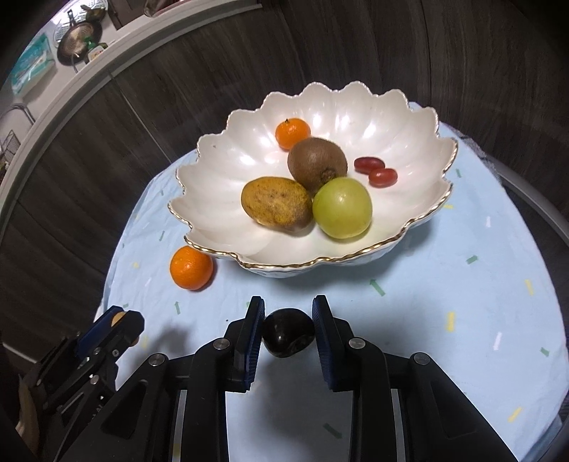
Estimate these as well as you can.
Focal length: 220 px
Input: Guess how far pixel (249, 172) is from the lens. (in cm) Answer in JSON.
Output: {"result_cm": 27.1}
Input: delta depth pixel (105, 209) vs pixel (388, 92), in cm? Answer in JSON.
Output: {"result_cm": 21.2}
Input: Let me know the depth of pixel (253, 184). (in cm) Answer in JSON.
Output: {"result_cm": 19.6}
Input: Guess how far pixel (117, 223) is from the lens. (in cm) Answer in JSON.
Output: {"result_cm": 45.4}
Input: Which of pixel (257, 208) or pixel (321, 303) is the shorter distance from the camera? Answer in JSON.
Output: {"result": "pixel (321, 303)"}
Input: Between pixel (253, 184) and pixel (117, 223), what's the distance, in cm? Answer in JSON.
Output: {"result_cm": 49.5}
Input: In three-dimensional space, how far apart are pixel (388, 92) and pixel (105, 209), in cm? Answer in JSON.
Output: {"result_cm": 63.1}
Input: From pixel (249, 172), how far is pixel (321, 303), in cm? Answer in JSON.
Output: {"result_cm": 21.5}
